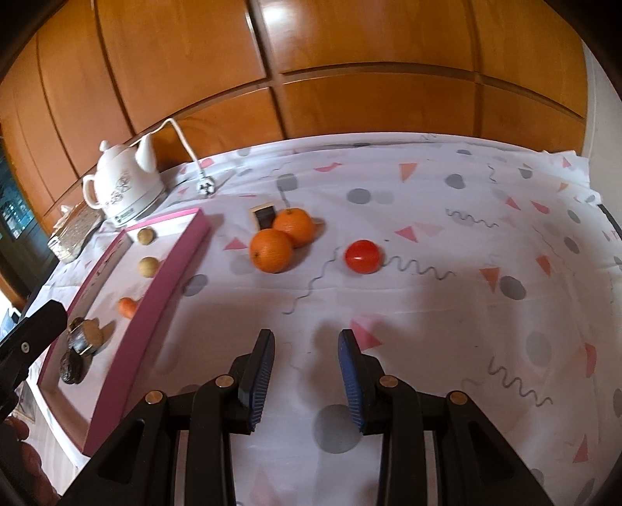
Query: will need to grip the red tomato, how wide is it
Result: Roughly 3.1 cm.
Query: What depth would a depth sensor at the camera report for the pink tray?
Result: Roughly 13.5 cm.
